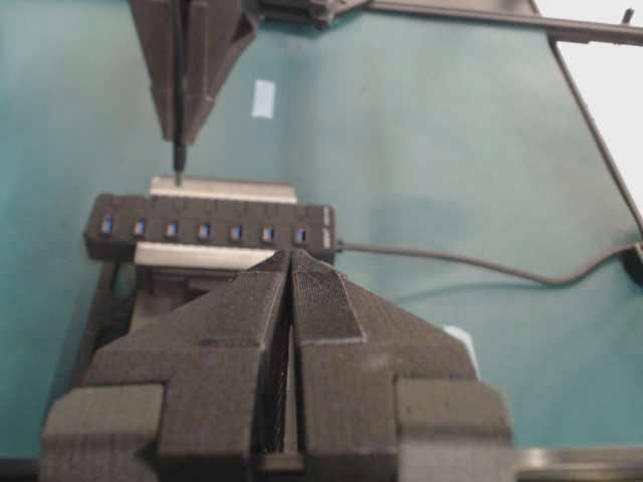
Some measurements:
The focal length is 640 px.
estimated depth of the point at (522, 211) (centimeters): 53
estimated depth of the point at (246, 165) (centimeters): 53
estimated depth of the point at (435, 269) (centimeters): 47
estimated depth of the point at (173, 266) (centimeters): 39
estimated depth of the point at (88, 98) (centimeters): 57
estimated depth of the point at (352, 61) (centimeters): 66
